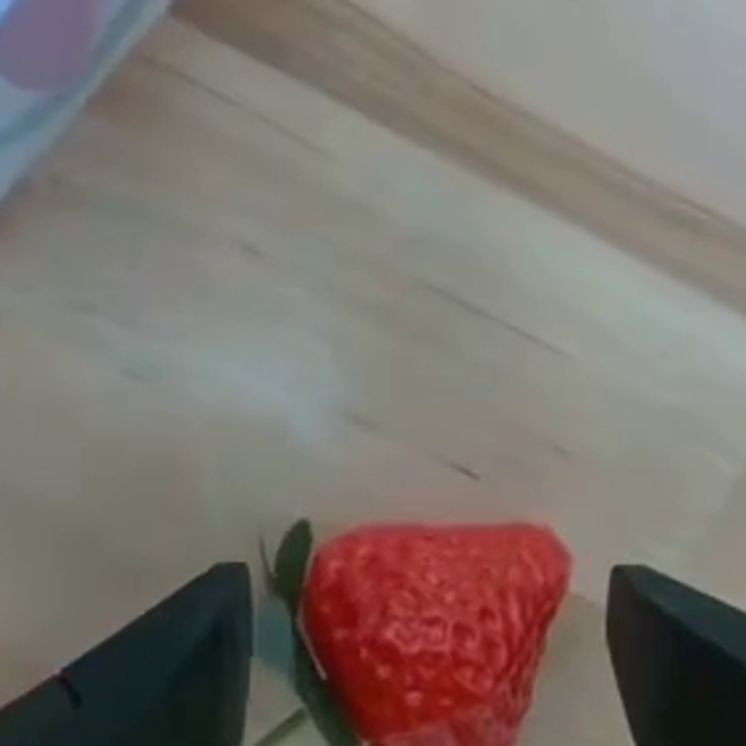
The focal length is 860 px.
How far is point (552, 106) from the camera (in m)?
0.11
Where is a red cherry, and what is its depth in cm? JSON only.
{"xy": [40, 45], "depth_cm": 10.9}
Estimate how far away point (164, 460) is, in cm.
11.8
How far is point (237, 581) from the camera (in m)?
0.10
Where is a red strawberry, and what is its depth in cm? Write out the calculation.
Pixel: (432, 605)
Endpoints: (319, 660), (537, 660)
Size in pixels = 537 - 319 = 218 px
True size ~ 2.8 cm
Distance from the camera = focal length * true size / size in pixels = 860 * 2.8 / 218 = 11.0 cm
